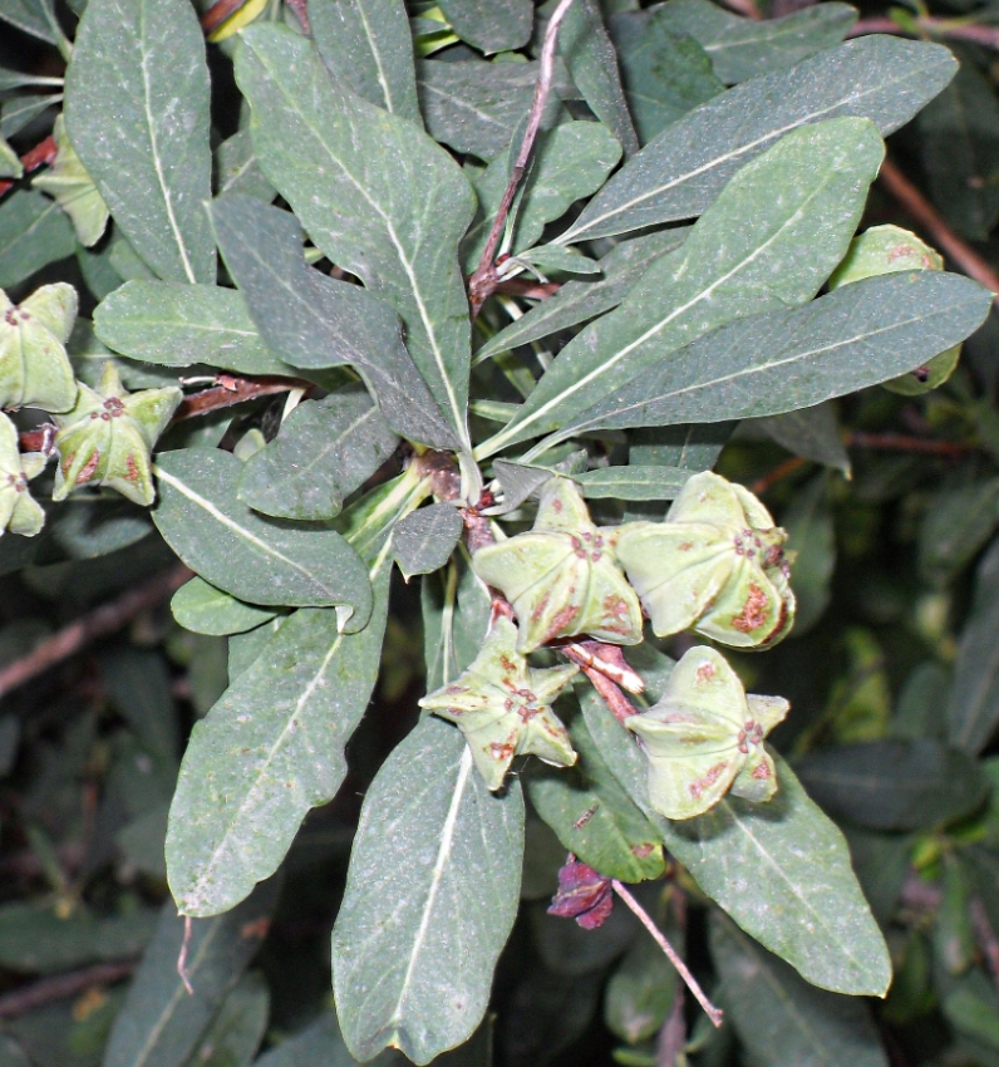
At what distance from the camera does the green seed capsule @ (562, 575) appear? 137 mm.
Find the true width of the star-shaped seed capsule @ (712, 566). 14 mm.
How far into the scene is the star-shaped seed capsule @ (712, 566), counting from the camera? 137 mm.
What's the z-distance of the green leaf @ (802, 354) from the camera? 148 mm.
